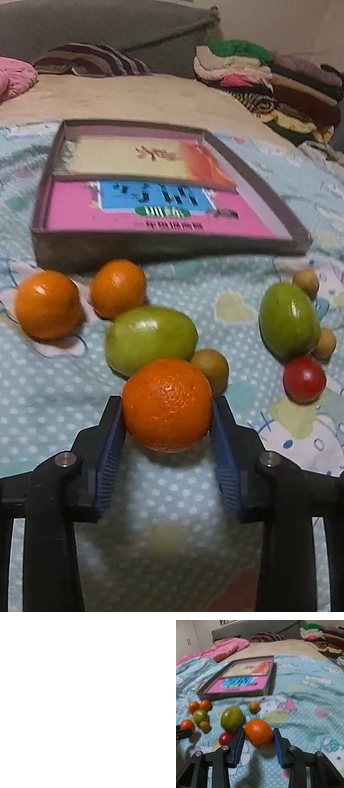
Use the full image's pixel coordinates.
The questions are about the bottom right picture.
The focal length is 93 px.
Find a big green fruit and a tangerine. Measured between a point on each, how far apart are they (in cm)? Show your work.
Big green fruit: pixel (232, 719), depth ≈ 15.9 cm
Tangerine: pixel (259, 733), depth ≈ 10.0 cm
Offset across the image ≈ 4.9 cm
Depth offset = 15.9 - 10.0 = 5.9 cm
Straight-line distance = sqrt(offset across the image^2 + depth offset^2) = sqrt(4.9^2 + 5.9^2) = 7.7 cm
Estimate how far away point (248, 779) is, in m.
0.101
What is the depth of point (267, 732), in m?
0.101
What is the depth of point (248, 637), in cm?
161.0
